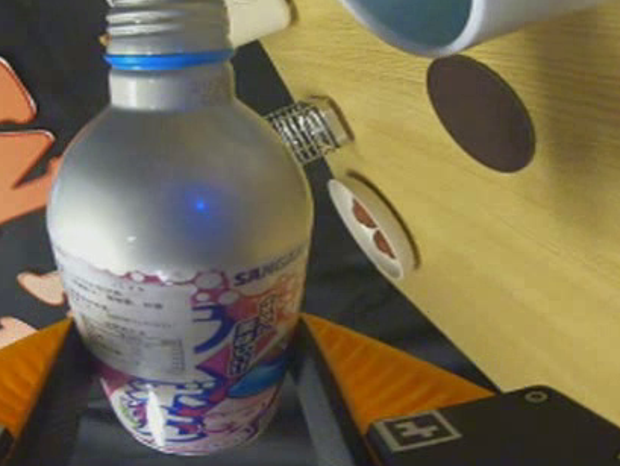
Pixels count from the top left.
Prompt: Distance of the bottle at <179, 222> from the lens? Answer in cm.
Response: 9 cm.

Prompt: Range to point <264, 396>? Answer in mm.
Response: 143 mm.

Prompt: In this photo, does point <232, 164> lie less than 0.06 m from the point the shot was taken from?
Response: No.

